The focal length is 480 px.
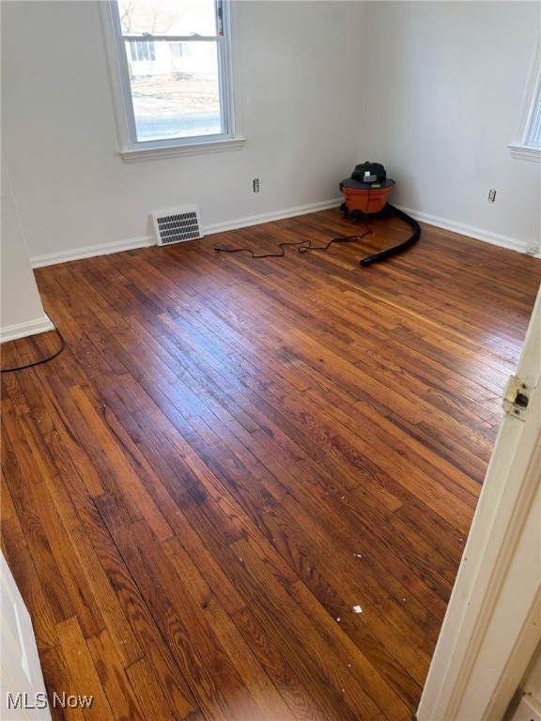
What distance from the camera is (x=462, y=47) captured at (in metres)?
3.85

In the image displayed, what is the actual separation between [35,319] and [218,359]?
3.69ft

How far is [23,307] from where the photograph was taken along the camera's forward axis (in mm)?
2738

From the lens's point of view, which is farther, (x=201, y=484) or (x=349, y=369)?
(x=349, y=369)

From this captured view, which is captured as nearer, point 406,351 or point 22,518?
point 22,518

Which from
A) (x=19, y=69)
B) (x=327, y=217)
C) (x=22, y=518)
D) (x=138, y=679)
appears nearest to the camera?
(x=138, y=679)

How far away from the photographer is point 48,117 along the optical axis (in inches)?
129

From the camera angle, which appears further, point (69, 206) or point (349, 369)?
point (69, 206)

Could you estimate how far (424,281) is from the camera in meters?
3.49

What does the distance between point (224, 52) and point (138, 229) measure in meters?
1.53

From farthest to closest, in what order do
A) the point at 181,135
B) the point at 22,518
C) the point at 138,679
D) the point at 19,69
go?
the point at 181,135
the point at 19,69
the point at 22,518
the point at 138,679

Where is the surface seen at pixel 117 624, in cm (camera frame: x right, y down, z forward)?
(-44, 75, 138)

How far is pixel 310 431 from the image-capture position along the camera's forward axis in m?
2.09

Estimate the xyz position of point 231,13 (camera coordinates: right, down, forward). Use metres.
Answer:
(-0.30, -2.63, 3.66)

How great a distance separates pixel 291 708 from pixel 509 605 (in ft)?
2.29

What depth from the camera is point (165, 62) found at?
11.8ft

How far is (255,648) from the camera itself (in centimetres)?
133

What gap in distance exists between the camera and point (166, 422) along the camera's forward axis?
7.02 ft

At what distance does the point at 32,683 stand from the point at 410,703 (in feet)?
2.94

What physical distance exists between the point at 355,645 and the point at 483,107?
4073mm

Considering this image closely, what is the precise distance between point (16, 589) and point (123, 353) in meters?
1.52

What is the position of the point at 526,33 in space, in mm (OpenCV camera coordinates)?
(1826, -2335, 3451)

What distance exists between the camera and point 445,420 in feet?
7.06
